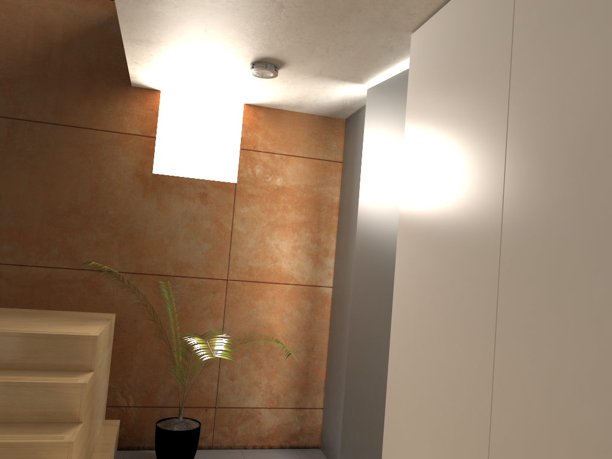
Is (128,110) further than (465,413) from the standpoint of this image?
Yes

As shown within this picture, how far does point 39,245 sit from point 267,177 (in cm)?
163

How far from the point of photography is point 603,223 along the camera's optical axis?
4.33ft

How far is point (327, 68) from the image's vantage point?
3113mm

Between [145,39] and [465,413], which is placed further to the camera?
[145,39]

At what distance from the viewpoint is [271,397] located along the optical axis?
391 cm

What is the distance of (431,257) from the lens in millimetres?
2153

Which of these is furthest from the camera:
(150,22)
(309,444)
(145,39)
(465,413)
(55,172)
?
(309,444)

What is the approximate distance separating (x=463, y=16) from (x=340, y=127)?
2.08m

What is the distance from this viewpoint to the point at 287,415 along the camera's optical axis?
3.94 m

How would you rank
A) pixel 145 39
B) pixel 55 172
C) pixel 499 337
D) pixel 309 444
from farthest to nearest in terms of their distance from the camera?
pixel 309 444, pixel 55 172, pixel 145 39, pixel 499 337

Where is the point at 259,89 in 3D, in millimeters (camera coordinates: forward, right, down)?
(3595, -314, -951)

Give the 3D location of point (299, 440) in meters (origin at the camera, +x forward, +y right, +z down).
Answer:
(3.95, -0.05, 1.57)

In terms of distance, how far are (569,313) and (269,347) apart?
2.78 meters

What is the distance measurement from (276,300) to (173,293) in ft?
2.45

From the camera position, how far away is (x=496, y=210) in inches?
68.9

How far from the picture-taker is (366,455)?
293cm

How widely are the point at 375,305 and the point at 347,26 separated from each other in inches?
58.5

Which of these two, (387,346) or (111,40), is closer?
(387,346)

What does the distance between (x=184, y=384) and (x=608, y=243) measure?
2750mm

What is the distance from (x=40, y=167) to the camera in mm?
3576

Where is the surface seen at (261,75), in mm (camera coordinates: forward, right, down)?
(3219, -270, -935)

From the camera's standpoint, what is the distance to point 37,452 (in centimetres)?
215
